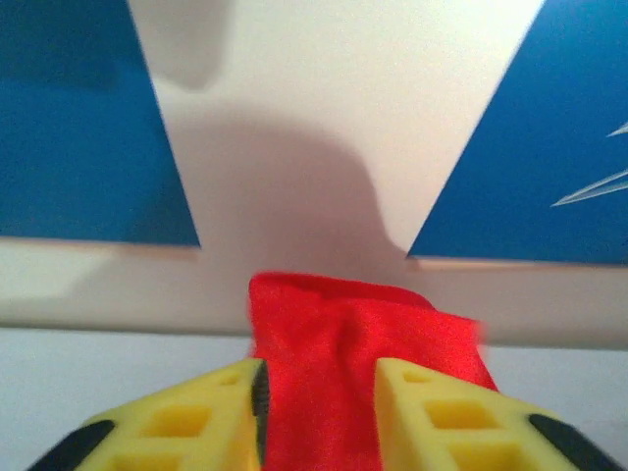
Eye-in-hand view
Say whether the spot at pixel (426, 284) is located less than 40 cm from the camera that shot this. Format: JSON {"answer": true}
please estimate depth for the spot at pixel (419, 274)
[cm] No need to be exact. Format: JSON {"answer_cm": 25}
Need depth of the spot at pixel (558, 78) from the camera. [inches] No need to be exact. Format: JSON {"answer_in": 5}
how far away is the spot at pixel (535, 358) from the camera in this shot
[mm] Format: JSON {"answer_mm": 338}
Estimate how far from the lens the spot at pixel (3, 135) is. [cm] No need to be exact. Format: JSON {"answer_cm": 16}
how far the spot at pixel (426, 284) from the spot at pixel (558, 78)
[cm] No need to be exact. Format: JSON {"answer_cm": 16}
